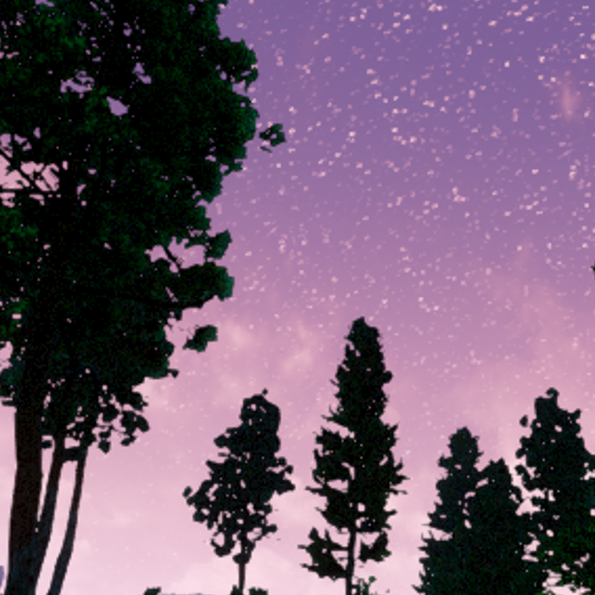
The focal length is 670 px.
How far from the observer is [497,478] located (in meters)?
62.1

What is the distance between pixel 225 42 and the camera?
17.9 meters

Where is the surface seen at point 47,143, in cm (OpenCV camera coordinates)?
(-496, -289, 1576)

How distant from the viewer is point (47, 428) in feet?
155

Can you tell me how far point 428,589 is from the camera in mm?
63934

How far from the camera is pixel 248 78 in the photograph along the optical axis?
18.1m

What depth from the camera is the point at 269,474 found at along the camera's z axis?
58.4m

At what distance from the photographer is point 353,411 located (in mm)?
48347

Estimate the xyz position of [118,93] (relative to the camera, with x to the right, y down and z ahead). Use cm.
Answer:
(-478, -538, 2158)

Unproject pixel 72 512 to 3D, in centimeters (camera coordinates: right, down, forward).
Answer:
(-1566, 1543, 4800)

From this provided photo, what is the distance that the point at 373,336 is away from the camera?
174 feet

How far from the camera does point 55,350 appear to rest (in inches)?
735
